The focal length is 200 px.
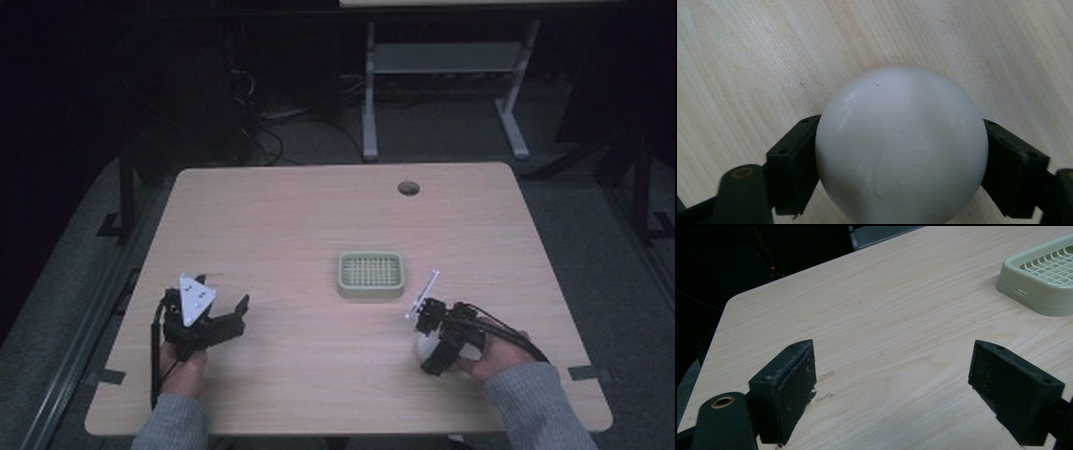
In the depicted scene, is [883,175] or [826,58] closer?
[883,175]

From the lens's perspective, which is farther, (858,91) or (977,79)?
(977,79)

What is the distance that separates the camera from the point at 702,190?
0.114 m

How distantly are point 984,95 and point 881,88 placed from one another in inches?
2.57

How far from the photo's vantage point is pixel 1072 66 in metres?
0.102

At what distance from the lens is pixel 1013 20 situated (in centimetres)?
9.9

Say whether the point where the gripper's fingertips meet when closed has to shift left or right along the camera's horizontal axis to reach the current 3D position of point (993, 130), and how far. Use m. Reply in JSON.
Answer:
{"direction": "right", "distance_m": 0.038}

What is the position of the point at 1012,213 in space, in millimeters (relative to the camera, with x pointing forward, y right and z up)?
(68, 47, -34)

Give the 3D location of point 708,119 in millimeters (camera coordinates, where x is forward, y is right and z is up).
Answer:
(108, -89, -4)

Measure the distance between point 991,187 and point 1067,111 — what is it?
0.068 metres

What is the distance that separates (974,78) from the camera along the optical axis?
103mm

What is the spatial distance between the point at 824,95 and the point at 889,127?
0.052m

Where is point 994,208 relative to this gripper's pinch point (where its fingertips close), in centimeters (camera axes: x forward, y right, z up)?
(0.0, 5.9, -4.8)

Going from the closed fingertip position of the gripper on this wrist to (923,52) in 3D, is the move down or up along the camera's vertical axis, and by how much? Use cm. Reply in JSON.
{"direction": "up", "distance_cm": 3.6}

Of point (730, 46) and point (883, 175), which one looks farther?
point (730, 46)

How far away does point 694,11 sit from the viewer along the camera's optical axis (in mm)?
100

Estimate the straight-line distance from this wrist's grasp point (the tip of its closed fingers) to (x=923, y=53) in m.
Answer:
0.041

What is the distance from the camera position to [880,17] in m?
0.100

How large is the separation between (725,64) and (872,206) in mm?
101

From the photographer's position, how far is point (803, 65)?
103 millimetres

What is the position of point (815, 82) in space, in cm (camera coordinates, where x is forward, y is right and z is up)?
(10.5, -3.0, 1.5)

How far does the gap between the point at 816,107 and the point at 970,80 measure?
0.080 metres

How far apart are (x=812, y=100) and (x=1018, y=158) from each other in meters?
0.091

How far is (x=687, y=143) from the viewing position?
11.0cm

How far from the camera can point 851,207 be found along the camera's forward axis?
72mm
